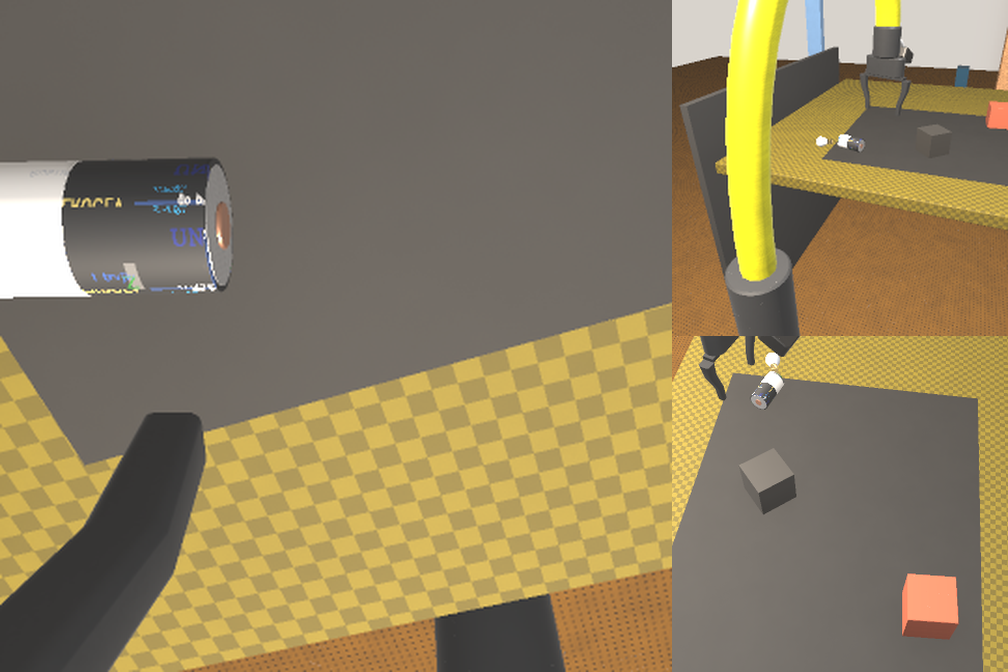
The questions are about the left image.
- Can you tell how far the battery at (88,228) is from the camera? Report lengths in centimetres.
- The battery at (88,228) sits about 19.7 centimetres away.
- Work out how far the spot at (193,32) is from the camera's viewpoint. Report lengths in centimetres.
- Looks like 20.4 centimetres.
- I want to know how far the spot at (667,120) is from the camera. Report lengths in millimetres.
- 207 millimetres from the camera.
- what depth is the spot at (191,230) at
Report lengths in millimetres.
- Roughly 195 millimetres from the viewpoint.
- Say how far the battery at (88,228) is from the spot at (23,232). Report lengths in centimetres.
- I get 1.5 centimetres.
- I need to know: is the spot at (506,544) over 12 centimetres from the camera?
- Yes
